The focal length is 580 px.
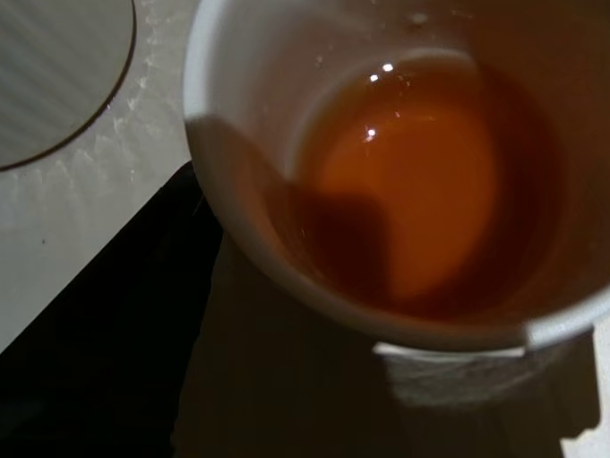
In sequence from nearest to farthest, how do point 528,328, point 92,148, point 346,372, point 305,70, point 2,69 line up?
point 528,328, point 305,70, point 2,69, point 346,372, point 92,148

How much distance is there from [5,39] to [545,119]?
12.9 cm

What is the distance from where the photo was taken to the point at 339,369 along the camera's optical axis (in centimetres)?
17.3

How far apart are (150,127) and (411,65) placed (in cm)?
9.7

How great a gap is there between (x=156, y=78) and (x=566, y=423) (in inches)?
6.77

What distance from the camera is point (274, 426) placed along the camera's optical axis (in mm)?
173

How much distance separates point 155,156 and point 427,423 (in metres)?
0.120

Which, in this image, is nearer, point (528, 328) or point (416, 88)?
point (528, 328)

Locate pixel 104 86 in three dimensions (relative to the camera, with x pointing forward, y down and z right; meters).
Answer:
(0.192, -0.045, -0.063)

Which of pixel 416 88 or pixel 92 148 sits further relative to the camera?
pixel 92 148

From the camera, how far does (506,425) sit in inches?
6.45

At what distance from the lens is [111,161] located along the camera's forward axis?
197 mm

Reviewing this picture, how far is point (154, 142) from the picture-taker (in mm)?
198

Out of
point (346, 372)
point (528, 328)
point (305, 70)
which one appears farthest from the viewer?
point (346, 372)

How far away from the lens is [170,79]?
0.663 ft

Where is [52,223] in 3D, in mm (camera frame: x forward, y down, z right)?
(194, -2, -78)

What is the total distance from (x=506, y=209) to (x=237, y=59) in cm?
8.2

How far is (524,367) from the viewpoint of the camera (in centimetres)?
16.5

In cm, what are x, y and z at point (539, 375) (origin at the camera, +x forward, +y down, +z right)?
(16.5, 4.4, 7.0)

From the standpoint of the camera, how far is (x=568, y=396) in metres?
0.163

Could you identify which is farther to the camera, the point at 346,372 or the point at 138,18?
the point at 138,18

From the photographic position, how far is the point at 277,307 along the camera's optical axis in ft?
0.583

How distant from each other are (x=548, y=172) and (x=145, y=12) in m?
0.151
